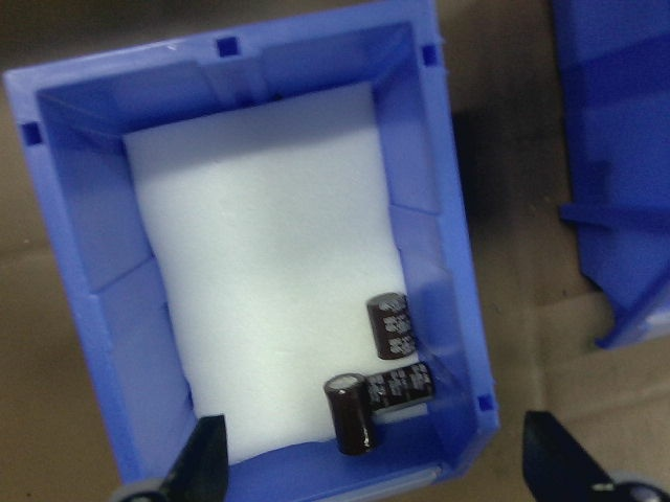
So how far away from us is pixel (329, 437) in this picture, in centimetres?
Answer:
37.8 cm
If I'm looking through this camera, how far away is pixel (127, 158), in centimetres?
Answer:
33.0 cm
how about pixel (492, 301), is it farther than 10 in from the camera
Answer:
yes
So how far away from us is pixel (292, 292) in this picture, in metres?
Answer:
0.364 m
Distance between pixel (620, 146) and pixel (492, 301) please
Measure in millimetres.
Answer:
150 mm
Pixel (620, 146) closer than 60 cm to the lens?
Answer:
yes
